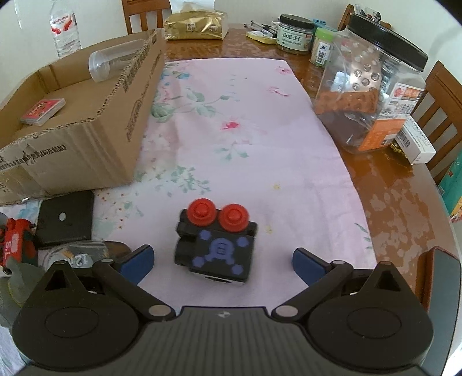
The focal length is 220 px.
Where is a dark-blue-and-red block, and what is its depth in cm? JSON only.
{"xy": [215, 243], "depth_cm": 12.6}
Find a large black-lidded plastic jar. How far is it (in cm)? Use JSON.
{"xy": [372, 82], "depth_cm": 14.7}
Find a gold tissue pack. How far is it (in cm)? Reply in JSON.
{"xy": [198, 24], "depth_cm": 34.0}
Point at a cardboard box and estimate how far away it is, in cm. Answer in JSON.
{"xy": [89, 145], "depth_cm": 12.6}
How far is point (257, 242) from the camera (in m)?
0.155
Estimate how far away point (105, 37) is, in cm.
84.1
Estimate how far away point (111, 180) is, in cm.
16.4
